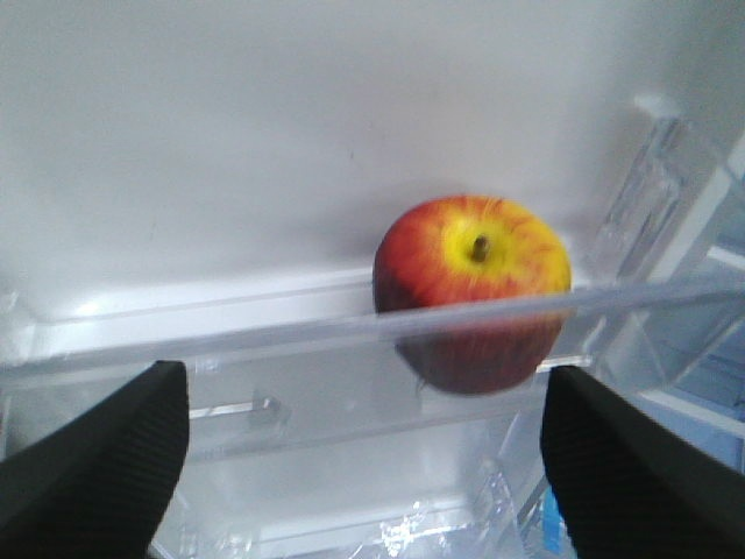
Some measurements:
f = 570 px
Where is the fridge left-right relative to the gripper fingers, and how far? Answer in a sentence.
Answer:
It comes to 2.3 in to the left.
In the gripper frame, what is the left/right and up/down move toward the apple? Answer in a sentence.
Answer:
Translate 1.2 in to the right and 0.1 in up.
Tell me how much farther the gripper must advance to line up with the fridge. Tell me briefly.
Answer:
Approximately 4.7 in.
